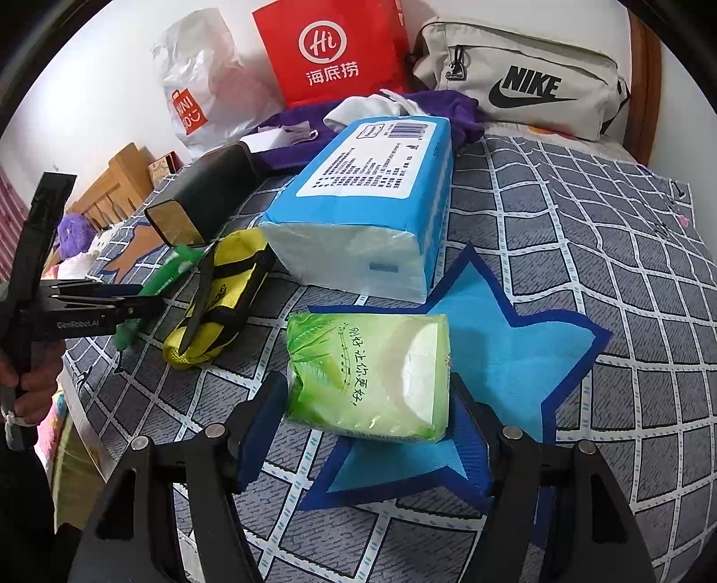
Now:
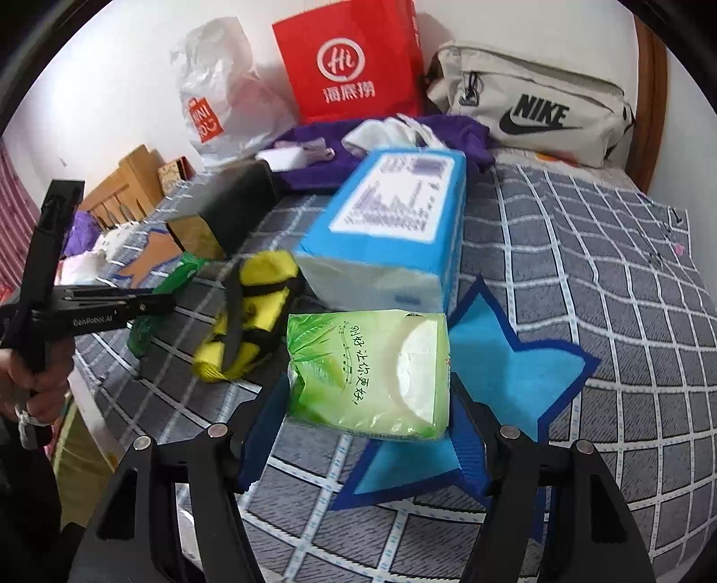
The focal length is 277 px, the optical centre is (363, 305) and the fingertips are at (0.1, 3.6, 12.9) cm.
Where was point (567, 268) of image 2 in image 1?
[568, 233]
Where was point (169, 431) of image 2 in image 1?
[144, 423]
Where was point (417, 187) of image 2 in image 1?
[394, 149]
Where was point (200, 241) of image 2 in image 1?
[182, 229]
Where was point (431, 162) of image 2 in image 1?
[411, 126]
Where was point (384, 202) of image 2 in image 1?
[357, 165]
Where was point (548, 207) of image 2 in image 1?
[543, 174]
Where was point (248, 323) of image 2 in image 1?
[217, 303]
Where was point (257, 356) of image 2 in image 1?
[221, 336]
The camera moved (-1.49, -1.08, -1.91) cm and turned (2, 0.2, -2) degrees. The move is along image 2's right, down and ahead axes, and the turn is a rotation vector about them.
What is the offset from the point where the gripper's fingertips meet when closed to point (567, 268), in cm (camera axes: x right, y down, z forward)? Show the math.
Same point in image 1: (568, 233)
Lens distortion: too large to triangulate
Estimated depth ≈ 16.8 cm
Right of the camera ≈ 15.6 cm
Down from the camera ≈ -2.8 cm
From the fingertips = (right, down, depth) - fingertips = (15.6, -2.8, 16.8) - (0.1, 3.6, 12.9) = (15.5, -6.4, 3.9) cm
Would the fingertips close on that exact spot? no
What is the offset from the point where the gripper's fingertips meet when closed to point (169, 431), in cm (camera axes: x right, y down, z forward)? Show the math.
Same point in image 1: (144, 423)
Lens distortion: too large to triangulate
Estimated depth ≈ 15.2 cm
Right of the camera ≈ -14.4 cm
Down from the camera ≈ 9.4 cm
From the fingertips = (right, down, depth) - fingertips = (-14.4, 9.4, 15.2) - (0.1, 3.6, 12.9) = (-14.5, 5.8, 2.3) cm
Would the fingertips close on that exact spot? no
